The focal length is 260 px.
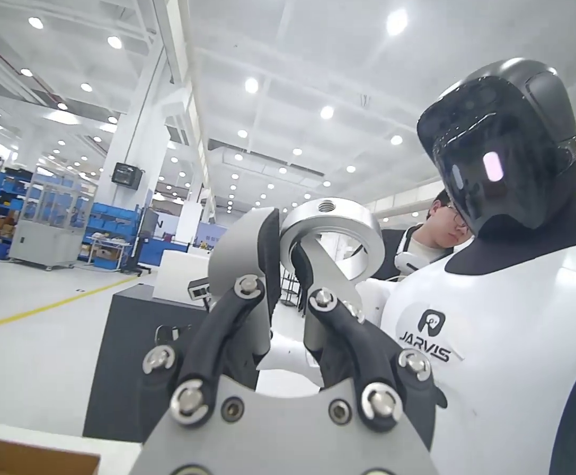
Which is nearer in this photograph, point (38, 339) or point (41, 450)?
point (41, 450)

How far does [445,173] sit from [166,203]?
9.13 metres

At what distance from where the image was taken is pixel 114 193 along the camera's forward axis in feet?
20.88

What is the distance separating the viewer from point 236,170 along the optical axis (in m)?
8.79

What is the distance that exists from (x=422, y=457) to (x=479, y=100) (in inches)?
15.48

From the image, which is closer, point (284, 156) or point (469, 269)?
point (469, 269)

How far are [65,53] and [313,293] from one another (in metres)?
8.72

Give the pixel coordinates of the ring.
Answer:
[349, 217]

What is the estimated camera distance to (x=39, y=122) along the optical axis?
6.55 m

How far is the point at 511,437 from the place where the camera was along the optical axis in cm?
20.5

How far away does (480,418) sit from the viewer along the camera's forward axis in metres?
0.23

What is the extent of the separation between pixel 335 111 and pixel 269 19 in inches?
99.19

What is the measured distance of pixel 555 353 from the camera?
205 millimetres

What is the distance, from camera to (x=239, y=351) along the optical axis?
0.269 ft

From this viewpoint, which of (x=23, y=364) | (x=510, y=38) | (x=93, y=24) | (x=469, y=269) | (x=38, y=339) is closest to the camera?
(x=469, y=269)

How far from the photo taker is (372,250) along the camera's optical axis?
12.0cm

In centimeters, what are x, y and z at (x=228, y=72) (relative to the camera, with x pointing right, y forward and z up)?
(-146.3, 600.4, 402.9)

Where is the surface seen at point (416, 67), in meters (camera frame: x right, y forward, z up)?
(2.581, 4.904, 3.423)
